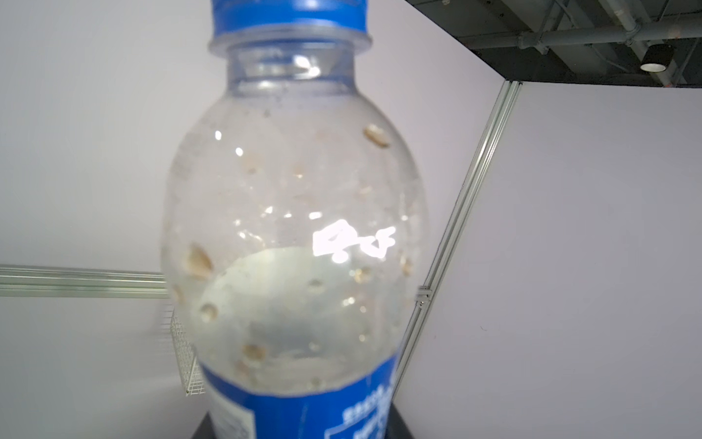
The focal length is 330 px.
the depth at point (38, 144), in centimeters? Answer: 37.2 cm or so.
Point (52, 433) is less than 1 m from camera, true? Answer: Yes.
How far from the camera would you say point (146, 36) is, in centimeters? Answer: Around 41.3 cm.
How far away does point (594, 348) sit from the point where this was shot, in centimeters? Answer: Looks like 73.1 cm.
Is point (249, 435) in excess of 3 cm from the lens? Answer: Yes.
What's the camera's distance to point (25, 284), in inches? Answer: It's 15.5 in away.
